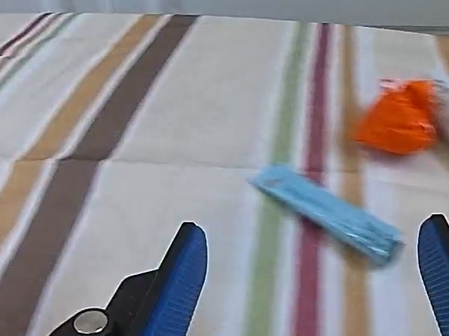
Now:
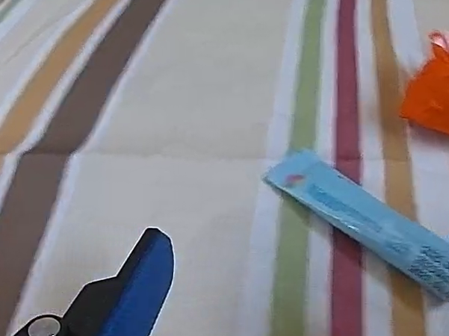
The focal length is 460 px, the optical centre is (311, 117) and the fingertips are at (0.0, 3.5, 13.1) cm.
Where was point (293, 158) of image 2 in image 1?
[274, 169]
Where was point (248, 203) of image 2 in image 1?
[236, 201]
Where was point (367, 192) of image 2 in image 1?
[333, 195]
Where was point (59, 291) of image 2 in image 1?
[76, 287]
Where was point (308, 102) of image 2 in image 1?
[287, 129]
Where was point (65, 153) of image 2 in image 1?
[94, 163]
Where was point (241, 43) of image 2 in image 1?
[235, 86]
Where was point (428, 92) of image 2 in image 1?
[375, 120]
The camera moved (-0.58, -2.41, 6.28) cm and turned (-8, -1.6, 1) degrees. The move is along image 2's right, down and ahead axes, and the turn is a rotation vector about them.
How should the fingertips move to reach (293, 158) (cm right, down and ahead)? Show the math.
Match in image 1: (274, 169)
Lens distortion: small
Without the rotation = (274, 169) rotated by (8, 1.6, -1) degrees = (287, 105)
Parallax in y = 105 - 158 = -53 px
Pixels from centre = 105 - 117 = -12 px
Depth = (focal length * move down - pixels from centre * move ahead) / parallax = (460 * (-2.41) - (-12) * 6.28) / (-53) = (-1108.6 - (-75.36)) / (-53) = -1033.24 / (-53) = 19.5 cm
Right of the camera = (x - centre x) * depth / focal length = (293 - 311) * 19.5 / 460 = -0.8 cm
Down from the camera = (y - centre y) * depth / focal length = (158 - 117) * 19.5 / 460 = 1.7 cm
Offset = (right, down, depth) - fingertips = (-0.8, 1.7, 19.5) - (0.0, 3.5, 13.1) = (-0.8, -1.8, 6.4) cm
Between the fingers? no
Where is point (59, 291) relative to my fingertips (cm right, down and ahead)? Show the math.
Match in image 1: (76, 287)
Lens distortion: too large to triangulate
Depth: about 14.3 cm
Right of the camera: about -9.4 cm
Down from the camera: about 6.5 cm
Offset = (right, down, depth) - fingertips = (-9.4, 6.5, 14.3) - (0.0, 3.5, 13.1) = (-9.4, 3.0, 1.2) cm
Between the fingers? no
